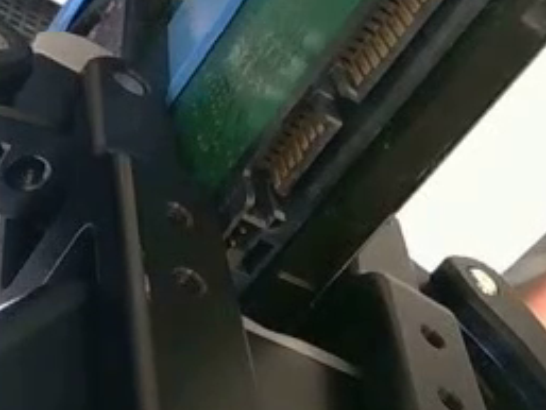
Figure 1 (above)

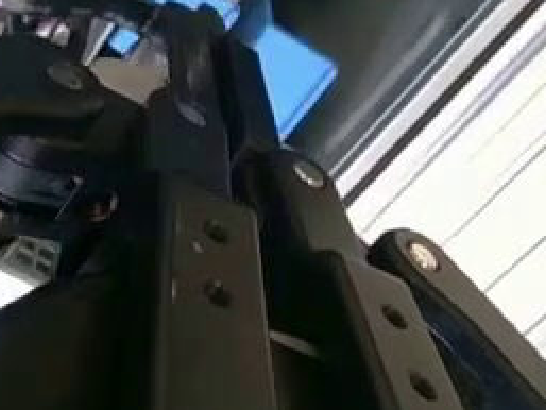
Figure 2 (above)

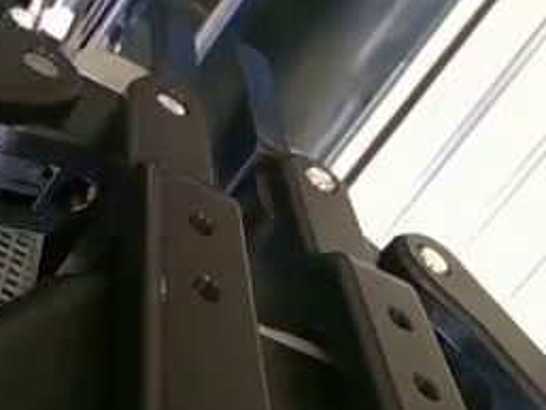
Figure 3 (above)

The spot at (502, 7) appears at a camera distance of 38.3 centimetres.
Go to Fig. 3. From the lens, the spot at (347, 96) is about 24.0 centimetres away.
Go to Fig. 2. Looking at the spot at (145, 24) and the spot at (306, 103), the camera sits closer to the spot at (145, 24).
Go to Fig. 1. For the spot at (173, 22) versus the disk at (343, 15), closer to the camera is the disk at (343, 15).
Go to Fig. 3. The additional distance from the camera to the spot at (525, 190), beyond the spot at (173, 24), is 28.0 centimetres.
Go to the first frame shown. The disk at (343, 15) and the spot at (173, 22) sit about 4.5 centimetres from each other.
